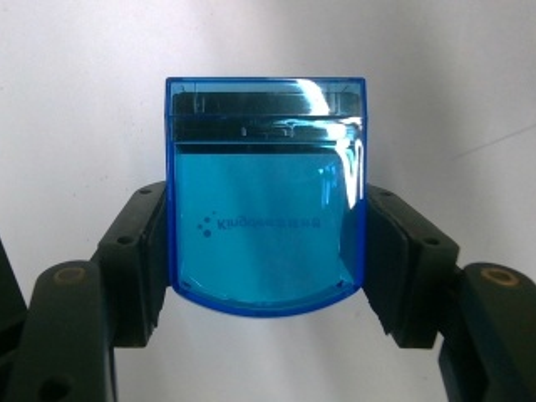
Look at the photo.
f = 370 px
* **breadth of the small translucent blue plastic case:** 4.8 cm
